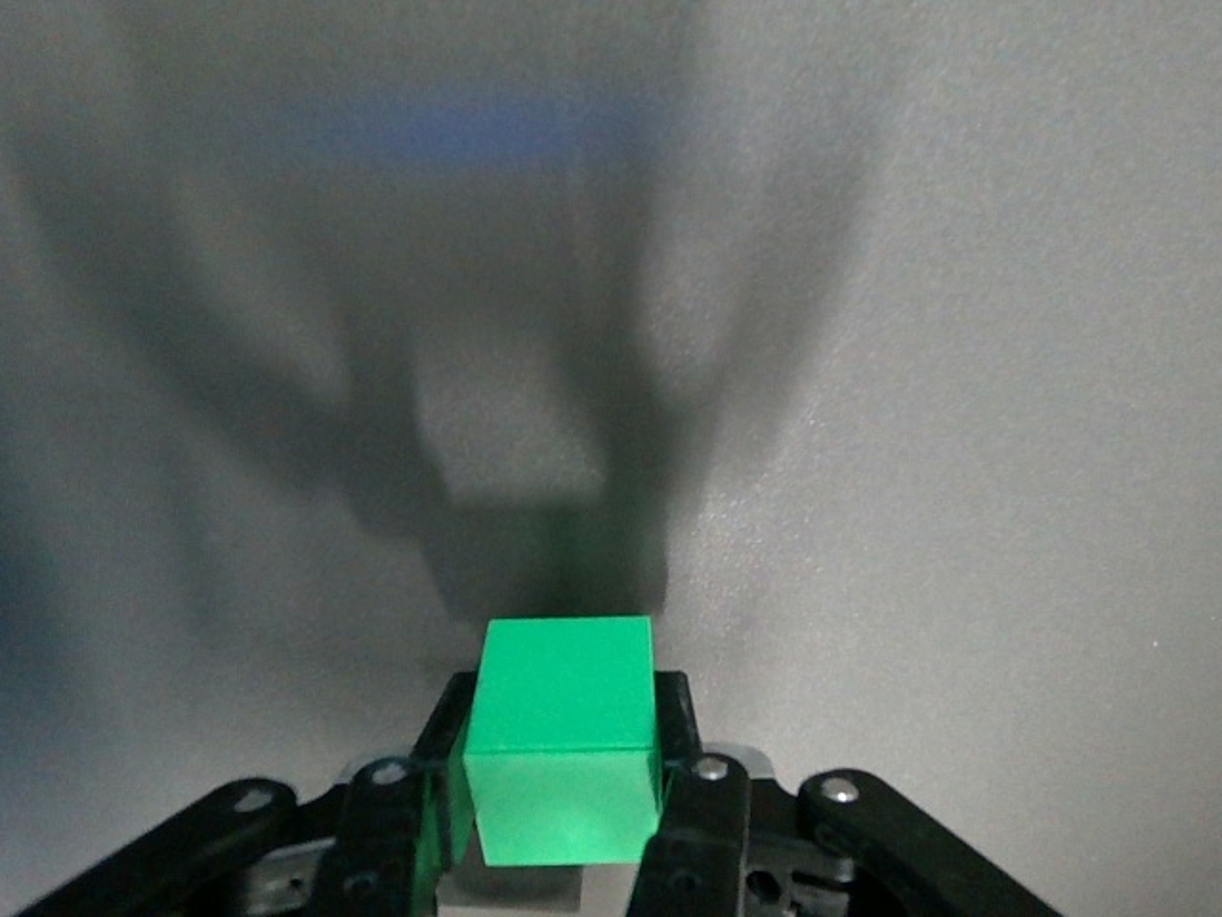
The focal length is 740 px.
teleop here, will the green cube @ <562, 736> fit between the pads at 20 millimetres open? Write 1 for yes and 0 for no. Answer: 0
Give me the depth of the green cube @ <562, 736>. (Unit: millimetres) Answer: About 131 millimetres
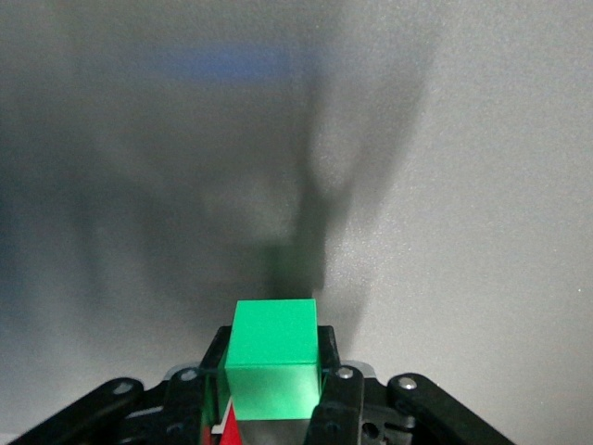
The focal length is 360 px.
Give me the depth of the green cube @ <272, 357>. (Unit: millimetres) Answer: About 132 millimetres
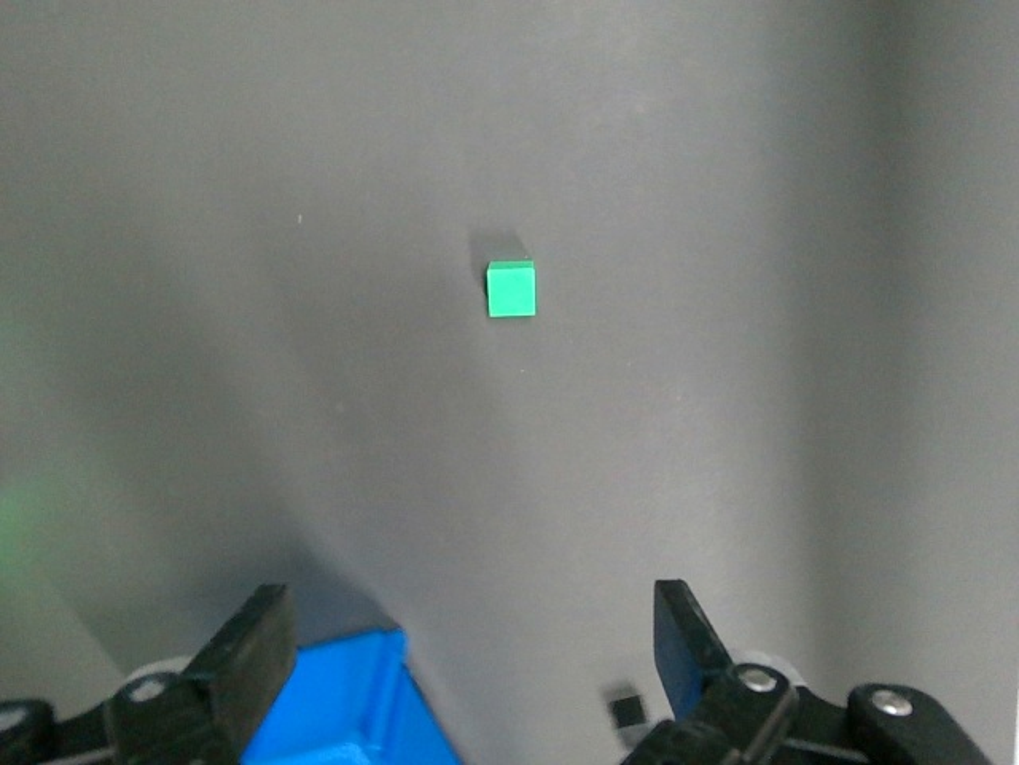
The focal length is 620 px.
Give me the depth of the green cube @ <511, 278>. (Unit: millimetres) Answer: About 466 millimetres
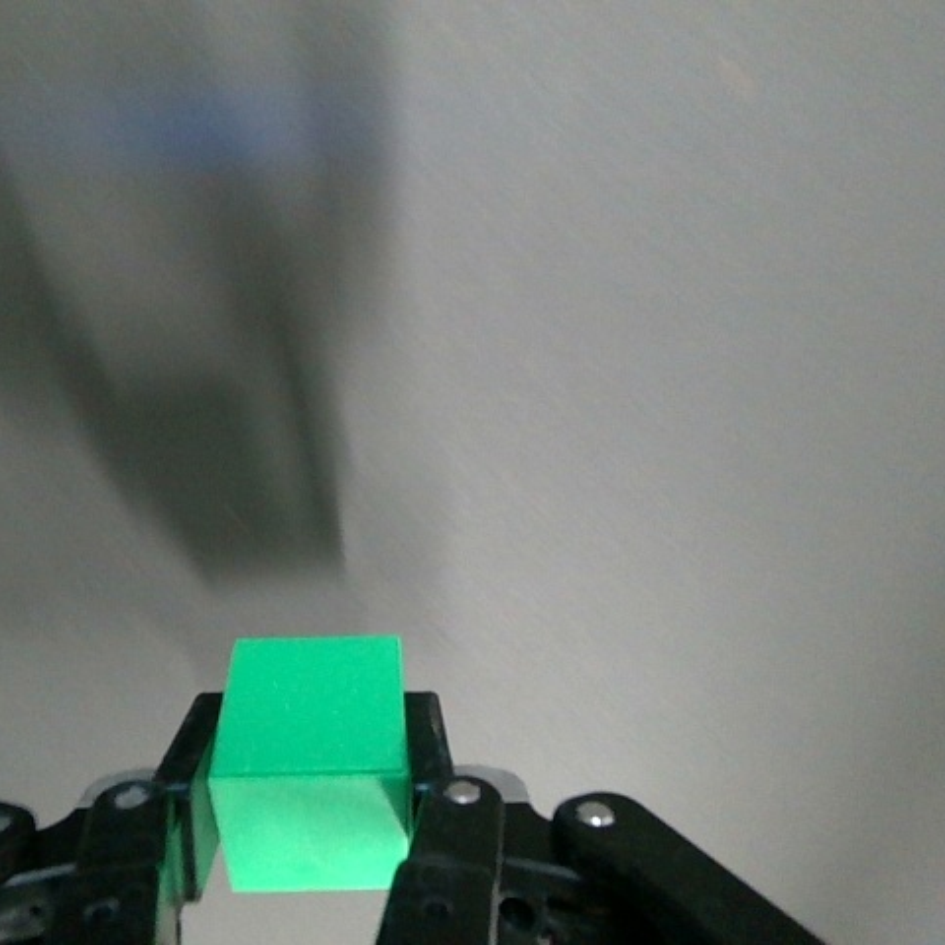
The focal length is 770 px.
Give me the depth of the green cube @ <310, 762>. (Unit: millimetres) Answer: About 129 millimetres
